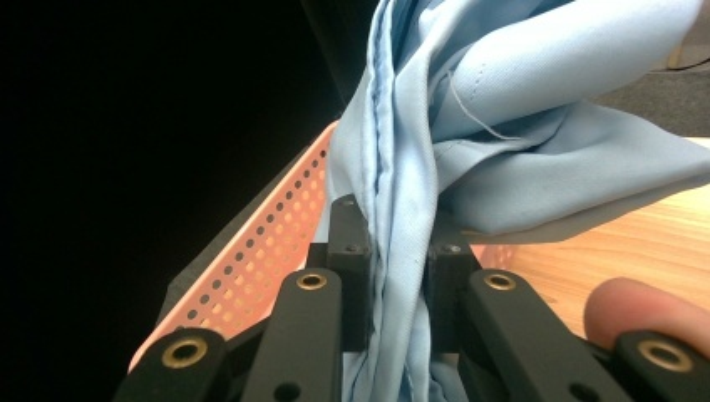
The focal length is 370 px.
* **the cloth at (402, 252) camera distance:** 3.3 inches
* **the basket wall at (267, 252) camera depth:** 13.6 inches
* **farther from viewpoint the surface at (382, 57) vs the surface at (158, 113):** The surface at (158, 113)
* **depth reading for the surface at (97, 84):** 31.1 inches
